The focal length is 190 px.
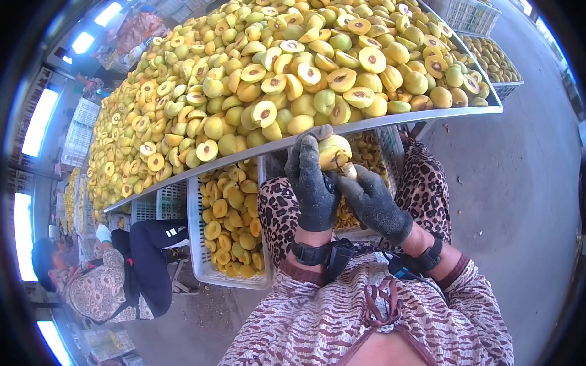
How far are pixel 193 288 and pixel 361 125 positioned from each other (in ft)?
3.918

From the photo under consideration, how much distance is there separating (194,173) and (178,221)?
46.9 cm

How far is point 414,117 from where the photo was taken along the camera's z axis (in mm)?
356

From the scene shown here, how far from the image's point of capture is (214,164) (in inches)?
19.47

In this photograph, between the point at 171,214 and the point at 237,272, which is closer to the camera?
the point at 237,272

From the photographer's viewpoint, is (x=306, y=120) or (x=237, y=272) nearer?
(x=306, y=120)

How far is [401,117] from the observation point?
0.368 m

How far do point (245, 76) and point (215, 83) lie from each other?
0.312ft

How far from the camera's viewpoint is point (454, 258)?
206mm

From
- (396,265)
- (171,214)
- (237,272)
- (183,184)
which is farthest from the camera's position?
(183,184)

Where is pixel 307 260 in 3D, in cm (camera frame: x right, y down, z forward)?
(2.2, 12.4, 29.1)

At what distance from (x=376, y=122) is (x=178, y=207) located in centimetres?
106.2

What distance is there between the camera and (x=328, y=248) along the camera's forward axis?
29.6cm

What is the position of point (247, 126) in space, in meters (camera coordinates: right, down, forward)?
(-0.115, -0.142, 0.458)

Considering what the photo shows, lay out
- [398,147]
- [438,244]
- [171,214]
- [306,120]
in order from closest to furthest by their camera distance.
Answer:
1. [438,244]
2. [306,120]
3. [398,147]
4. [171,214]

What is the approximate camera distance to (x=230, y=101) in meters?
0.473

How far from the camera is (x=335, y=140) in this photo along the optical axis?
10.71 inches

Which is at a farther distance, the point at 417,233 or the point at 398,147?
the point at 398,147

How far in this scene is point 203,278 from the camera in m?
0.648

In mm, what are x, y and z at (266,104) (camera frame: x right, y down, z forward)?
(-61, -177, 407)

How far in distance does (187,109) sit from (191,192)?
1.207 ft

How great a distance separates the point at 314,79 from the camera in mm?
394

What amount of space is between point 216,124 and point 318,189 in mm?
349
